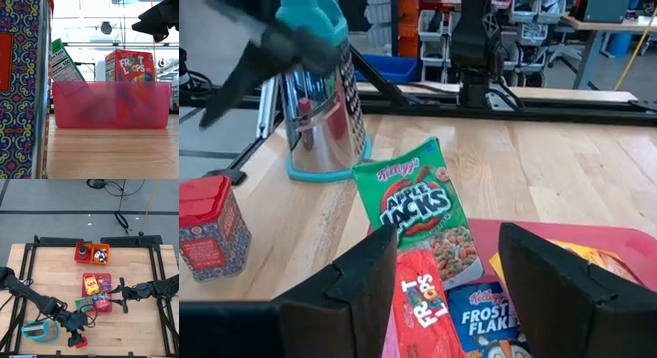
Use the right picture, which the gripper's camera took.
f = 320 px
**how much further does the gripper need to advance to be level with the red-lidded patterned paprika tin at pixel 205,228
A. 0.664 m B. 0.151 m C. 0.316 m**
B

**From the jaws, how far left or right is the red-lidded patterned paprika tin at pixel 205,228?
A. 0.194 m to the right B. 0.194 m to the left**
B

